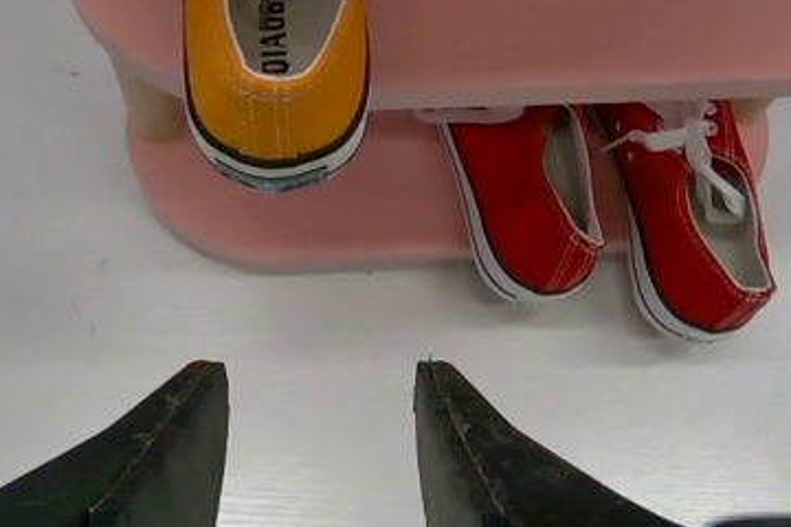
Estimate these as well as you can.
Q1. Someone wants to drag the shoe at pixel (x=702, y=273) to the red sneaker at pixel (x=526, y=167). Do they drag it right or left in the picture?
A1. left

Q2. From the shoe at pixel (x=702, y=273), which vertical direction in the image leads to the red sneaker at pixel (x=526, y=167)? Say up or down.
A2. up

Q3. i'm wondering: would 10 centimeters forward leave the fingertips short of the shoe at pixel (x=702, y=273)? Write 1 for yes and 0 for no.
A3. 1

